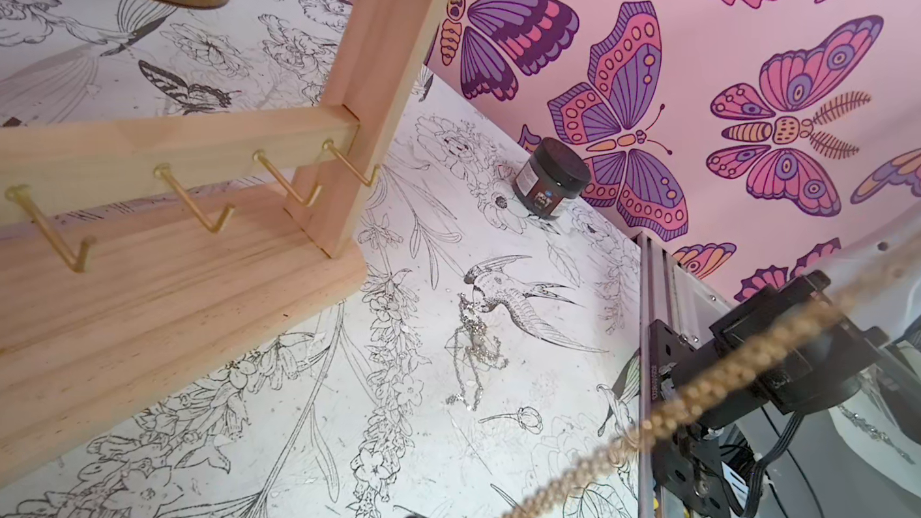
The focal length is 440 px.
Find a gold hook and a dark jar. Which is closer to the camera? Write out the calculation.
Gold hook: pixel (18, 193), depth ≈ 12.4 cm
Dark jar: pixel (553, 177), depth ≈ 47.8 cm
Comparison: 12.4 < 47.8
Answer: gold hook
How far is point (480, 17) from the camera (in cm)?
59.1
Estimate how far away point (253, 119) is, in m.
0.186
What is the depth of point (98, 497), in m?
0.162
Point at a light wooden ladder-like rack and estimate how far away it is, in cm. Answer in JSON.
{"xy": [74, 343], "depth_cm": 17.6}
